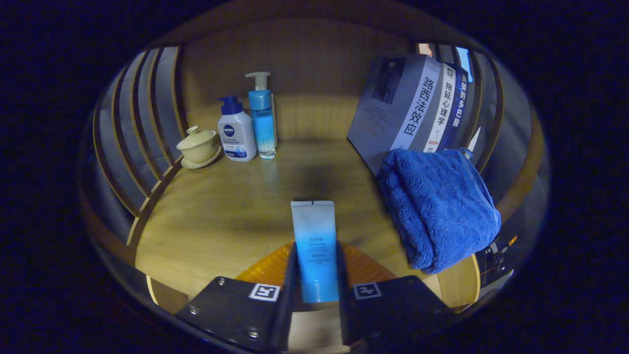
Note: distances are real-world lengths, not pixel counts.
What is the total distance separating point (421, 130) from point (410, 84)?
3.37 inches

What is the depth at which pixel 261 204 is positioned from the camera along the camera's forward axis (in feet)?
0.67

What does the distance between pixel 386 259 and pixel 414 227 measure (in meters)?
0.05

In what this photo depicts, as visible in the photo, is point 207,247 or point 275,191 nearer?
point 207,247

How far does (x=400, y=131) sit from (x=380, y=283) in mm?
212

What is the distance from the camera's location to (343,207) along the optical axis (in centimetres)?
20.6

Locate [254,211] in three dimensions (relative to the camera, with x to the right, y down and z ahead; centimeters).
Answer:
(-8.3, 4.1, 19.3)

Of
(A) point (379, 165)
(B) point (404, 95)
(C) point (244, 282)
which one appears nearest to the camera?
(C) point (244, 282)

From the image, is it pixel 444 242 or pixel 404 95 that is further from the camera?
pixel 404 95

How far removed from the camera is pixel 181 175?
239 mm

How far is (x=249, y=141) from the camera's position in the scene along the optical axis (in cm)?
26.0

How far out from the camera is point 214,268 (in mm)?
122

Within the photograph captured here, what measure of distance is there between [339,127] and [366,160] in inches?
4.97

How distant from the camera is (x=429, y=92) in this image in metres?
0.15

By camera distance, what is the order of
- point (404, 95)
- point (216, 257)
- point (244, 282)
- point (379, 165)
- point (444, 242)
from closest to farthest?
point (244, 282) → point (444, 242) → point (216, 257) → point (404, 95) → point (379, 165)

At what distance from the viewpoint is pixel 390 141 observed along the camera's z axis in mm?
216

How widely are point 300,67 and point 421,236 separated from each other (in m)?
0.36

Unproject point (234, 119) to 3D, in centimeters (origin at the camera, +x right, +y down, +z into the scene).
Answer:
(-13.8, -11.9, 21.8)

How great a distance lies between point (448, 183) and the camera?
0.498ft

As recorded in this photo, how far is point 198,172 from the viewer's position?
0.822ft

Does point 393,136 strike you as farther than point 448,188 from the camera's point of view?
Yes

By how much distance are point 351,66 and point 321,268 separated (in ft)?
1.26

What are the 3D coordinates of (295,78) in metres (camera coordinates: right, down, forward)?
(-0.047, -0.237, 0.251)
